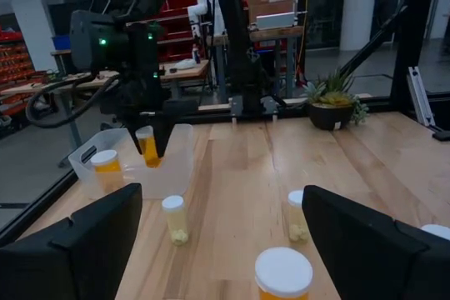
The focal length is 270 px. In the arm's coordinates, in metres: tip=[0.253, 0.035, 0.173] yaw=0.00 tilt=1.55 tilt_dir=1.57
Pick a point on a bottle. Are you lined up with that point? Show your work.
Bottle: at (108, 167)
Spot straight below the gripper: below the picture
Offset right in the picture ~ -0.184 m
Offset up in the picture ~ 0.315 m
Picture right, in the arm's axes = (cos(yaw), sin(yaw)) = (cos(0.00), sin(0.00)) = (1.000, 0.000)
Picture up, in the arm's axes = (-sin(yaw), cos(yaw)) = (0.000, 1.000)
Move = offset right * picture right + offset up * picture up = -0.184 * (1.000, 0.000) + 0.315 * (0.000, 1.000) = (-0.184, 0.315) m
New position = tip + move = (0.253, 0.035) + (-0.184, 0.315) = (0.069, 0.350) m
Length of the move = sqrt((-0.184)**2 + 0.315**2) = 0.365 m
Lined up (within 0.02 m)? 0.365 >= 0.02, so no
